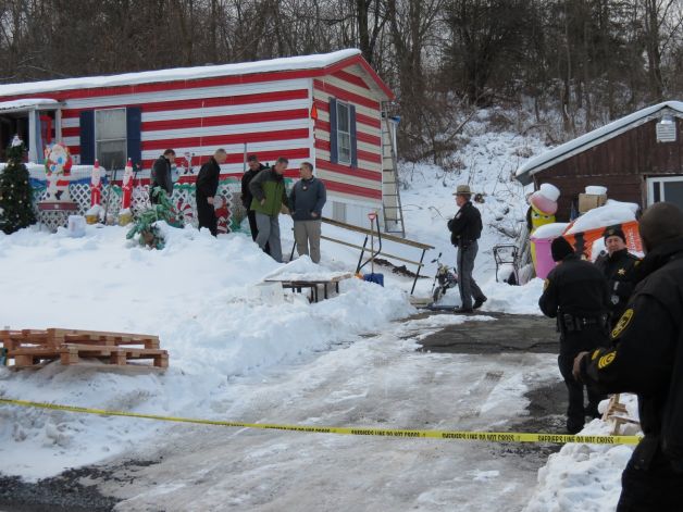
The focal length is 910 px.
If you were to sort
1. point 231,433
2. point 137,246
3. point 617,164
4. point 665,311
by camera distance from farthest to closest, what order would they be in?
point 617,164 > point 137,246 > point 231,433 > point 665,311

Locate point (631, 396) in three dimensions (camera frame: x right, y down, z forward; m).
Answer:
(2.20, 1.06, 6.89)

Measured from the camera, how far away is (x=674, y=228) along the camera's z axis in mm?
3523

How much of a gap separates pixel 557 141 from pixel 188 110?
57.4ft

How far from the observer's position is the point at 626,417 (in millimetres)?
5859

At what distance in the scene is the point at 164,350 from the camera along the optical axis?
845cm

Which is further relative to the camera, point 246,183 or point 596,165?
point 596,165

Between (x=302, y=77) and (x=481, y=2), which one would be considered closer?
(x=302, y=77)

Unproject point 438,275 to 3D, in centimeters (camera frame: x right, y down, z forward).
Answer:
(165, 33, 1537)

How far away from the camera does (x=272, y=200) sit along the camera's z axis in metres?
14.8

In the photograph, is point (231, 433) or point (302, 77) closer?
point (231, 433)

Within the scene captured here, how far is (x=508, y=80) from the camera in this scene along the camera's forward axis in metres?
37.5

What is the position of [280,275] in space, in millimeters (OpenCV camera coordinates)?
(-860, 274, 12719)

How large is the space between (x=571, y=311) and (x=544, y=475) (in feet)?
6.35

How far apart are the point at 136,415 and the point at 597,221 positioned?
36.5 ft

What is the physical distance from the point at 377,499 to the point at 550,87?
34.3 metres

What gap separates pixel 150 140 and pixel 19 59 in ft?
57.2

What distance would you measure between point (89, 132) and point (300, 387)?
14.4m

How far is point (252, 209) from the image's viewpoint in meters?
14.9

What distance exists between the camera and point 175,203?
661 inches

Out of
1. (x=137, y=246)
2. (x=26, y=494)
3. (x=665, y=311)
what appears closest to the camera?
(x=665, y=311)

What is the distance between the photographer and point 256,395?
8422 mm

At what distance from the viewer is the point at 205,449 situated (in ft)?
21.9
